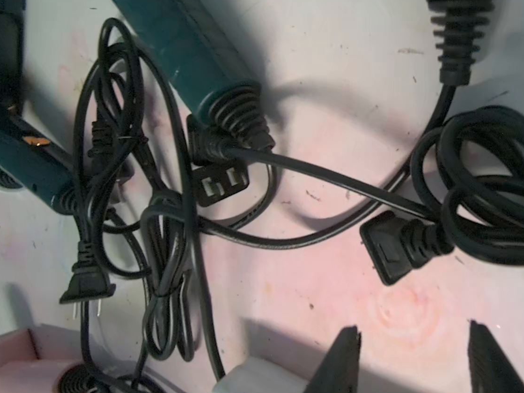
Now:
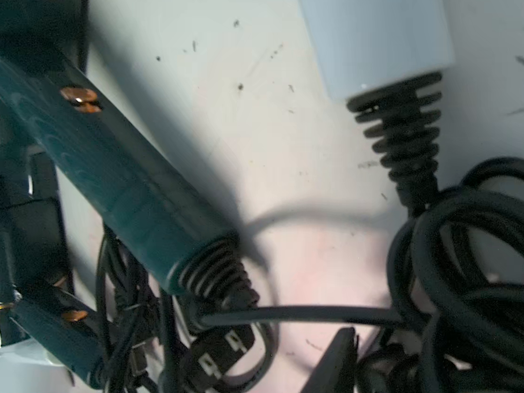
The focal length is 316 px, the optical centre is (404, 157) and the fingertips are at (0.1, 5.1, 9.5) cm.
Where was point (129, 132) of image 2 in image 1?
out of view
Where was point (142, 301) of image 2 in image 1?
[135, 135]
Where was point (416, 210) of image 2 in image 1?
[450, 86]
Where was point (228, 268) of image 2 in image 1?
[252, 112]
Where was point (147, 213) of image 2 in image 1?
[183, 43]
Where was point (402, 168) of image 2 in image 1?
[451, 52]
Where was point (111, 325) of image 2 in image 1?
[85, 155]
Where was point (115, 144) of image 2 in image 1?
out of view
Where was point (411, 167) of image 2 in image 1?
[458, 54]
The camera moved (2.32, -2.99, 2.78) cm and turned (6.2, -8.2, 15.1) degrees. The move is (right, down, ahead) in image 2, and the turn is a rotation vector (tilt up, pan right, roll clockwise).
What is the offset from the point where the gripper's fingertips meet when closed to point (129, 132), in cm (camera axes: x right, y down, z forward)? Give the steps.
In image 1: out of view, so can't triangulate
Estimated depth ≈ 15.1 cm
Right of the camera = (x − centre x) × depth / focal length = (129 − 404) × 15.1 / 316 = -13.1 cm
Down from the camera = (y − centre y) × depth / focal length = (132 − 157) × 15.1 / 316 = -1.2 cm
Offset = (right, down, depth) − fingertips = (-13.1, -1.2, 15.1) − (0.1, 5.1, 9.5) = (-13.2, -6.3, 5.6) cm
Is that point where the fingertips would close? no
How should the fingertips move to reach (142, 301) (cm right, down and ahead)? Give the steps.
In image 1: (135, 135)
Lens distortion: small, but non-square pixels can throw off triangulation
Estimated depth ≈ 19.3 cm
Right of the camera ≈ -16.1 cm
Down from the camera ≈ 8.2 cm
Offset = (right, down, depth) − fingertips = (-16.1, 8.2, 19.3) − (0.1, 5.1, 9.5) = (-16.2, 3.1, 9.8) cm
Is that point where the fingertips would close? no
